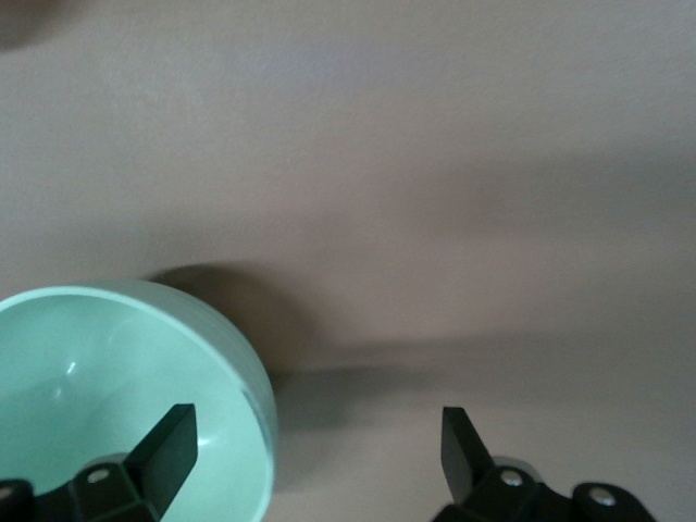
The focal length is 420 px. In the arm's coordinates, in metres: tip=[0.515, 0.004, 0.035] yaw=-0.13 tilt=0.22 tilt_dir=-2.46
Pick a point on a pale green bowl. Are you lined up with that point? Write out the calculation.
Pale green bowl: at (100, 358)
Going straight down, the gripper lands at: (342, 357)
Gap right in the picture ≈ -0.125 m
Gap up in the picture ≈ -0.003 m
Picture right, in the arm's axes = (cos(yaw), sin(yaw)) = (cos(-0.13), sin(-0.13)) = (0.992, -0.130)
Picture up, in the arm's axes = (-sin(yaw), cos(yaw)) = (0.130, 0.992)
Move = gap right * picture right + gap up * picture up = -0.125 * (0.992, -0.130) + (-0.003) * (0.130, 0.992) = (-0.124, 0.013) m
Target = tip + move = (0.515, 0.004) + (-0.124, 0.013) = (0.391, 0.017) m
Length of the move = sqrt((-0.124)^2 + 0.013^2) = 0.125 m
Lined up (within 0.02 m)? 0.125 >= 0.02, so no
